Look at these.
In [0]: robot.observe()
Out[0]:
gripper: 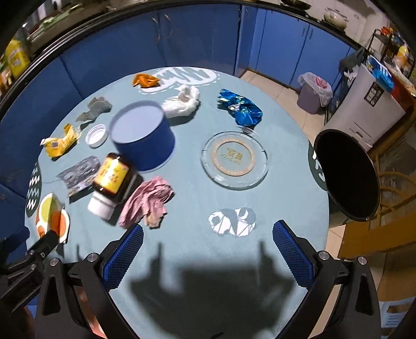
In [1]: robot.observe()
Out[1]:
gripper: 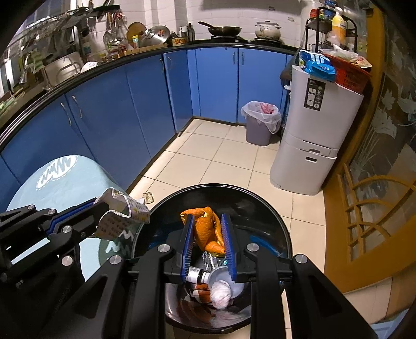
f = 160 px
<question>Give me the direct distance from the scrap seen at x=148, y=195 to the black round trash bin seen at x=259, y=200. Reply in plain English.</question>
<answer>Straight-line distance, the scrap seen at x=148, y=195 to the black round trash bin seen at x=259, y=200: 85.5 cm.</answer>
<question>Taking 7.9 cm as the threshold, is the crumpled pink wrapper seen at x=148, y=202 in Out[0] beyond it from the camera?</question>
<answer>Yes</answer>
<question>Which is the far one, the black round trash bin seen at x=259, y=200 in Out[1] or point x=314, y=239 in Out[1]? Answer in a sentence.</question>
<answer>Of the pair the black round trash bin seen at x=259, y=200 in Out[1] and point x=314, y=239 in Out[1], the one farther out is point x=314, y=239 in Out[1].</answer>
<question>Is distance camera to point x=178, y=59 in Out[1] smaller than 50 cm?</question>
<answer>No</answer>
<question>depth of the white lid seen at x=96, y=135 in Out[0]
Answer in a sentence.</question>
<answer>The depth of the white lid seen at x=96, y=135 in Out[0] is 21.4 cm.</answer>
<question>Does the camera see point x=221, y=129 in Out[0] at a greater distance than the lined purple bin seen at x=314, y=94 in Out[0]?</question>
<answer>No</answer>
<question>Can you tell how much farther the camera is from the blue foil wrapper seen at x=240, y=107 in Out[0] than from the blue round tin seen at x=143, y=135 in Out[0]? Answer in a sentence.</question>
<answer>Seen from the camera, the blue foil wrapper seen at x=240, y=107 in Out[0] lies further off than the blue round tin seen at x=143, y=135 in Out[0] by about 6.8 cm.</answer>
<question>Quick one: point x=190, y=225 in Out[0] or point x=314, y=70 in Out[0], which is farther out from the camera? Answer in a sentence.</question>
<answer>Of point x=314, y=70 in Out[0] and point x=190, y=225 in Out[0], the more distant from the viewpoint is point x=314, y=70 in Out[0].</answer>
